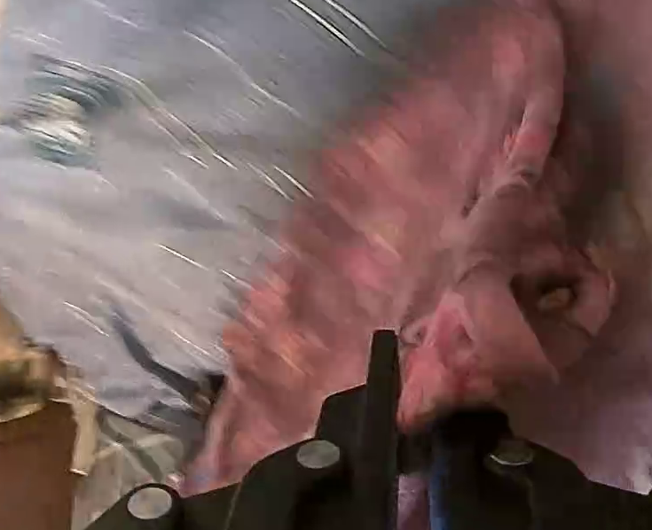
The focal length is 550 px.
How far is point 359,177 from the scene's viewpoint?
33.5 cm

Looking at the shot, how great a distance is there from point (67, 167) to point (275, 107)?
0.260m

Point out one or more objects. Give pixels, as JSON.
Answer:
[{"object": "floral garment", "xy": [483, 306]}]

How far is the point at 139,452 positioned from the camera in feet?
2.365

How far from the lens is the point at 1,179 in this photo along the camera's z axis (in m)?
0.586

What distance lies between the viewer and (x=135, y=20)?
385 millimetres

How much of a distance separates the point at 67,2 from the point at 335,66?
0.251 m

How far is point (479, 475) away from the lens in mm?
85

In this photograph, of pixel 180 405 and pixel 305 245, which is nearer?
pixel 305 245

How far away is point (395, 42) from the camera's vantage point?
1.106 feet

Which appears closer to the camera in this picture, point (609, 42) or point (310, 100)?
point (609, 42)

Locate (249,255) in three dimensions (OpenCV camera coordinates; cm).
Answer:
(-7.1, -0.8, 50.6)

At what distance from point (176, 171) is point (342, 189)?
0.189 m

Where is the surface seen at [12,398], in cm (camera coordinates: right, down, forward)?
(-56.7, 25.2, 84.9)

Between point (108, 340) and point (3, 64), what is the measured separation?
1.250 ft

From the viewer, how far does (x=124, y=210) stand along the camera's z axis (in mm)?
525

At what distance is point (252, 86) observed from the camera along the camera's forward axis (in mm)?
392

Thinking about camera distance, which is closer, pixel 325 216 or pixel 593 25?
pixel 593 25
